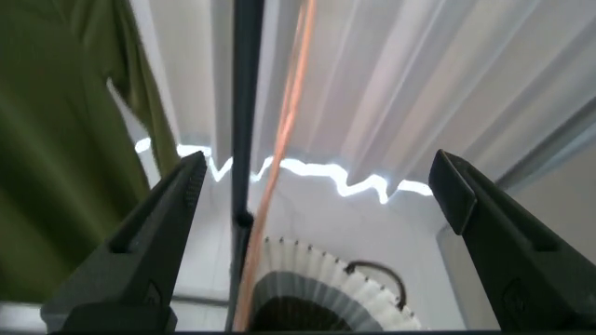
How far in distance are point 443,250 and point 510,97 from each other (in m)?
0.68

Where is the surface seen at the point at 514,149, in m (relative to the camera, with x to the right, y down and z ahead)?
(0.869, -0.074, 1.184)

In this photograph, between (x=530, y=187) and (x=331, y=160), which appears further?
(x=331, y=160)

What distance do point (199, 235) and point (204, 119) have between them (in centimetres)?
46.2

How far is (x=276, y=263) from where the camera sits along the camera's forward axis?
788 millimetres

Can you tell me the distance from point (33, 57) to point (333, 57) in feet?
2.56

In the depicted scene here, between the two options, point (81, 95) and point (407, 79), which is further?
point (407, 79)

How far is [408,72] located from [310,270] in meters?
0.68

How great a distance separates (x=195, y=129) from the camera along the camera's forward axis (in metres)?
1.26

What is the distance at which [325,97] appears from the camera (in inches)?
42.35

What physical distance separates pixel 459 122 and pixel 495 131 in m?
0.16

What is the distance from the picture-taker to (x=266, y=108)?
1035 millimetres

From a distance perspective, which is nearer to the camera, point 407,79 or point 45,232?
point 45,232

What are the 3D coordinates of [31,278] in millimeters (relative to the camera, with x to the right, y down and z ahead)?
(-423, 177, 472)

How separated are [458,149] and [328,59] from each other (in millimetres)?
673

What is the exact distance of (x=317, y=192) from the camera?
1.36 meters

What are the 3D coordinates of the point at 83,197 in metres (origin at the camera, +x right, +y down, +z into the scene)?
(-0.334, 0.047, 0.466)

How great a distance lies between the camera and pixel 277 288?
0.88 m

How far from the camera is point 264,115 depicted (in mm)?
1056

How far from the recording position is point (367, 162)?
1.29m

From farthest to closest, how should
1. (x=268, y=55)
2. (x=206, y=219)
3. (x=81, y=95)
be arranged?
(x=206, y=219) → (x=268, y=55) → (x=81, y=95)

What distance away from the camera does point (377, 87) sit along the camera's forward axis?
103.3 centimetres

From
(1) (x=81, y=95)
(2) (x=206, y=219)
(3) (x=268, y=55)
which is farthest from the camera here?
(2) (x=206, y=219)
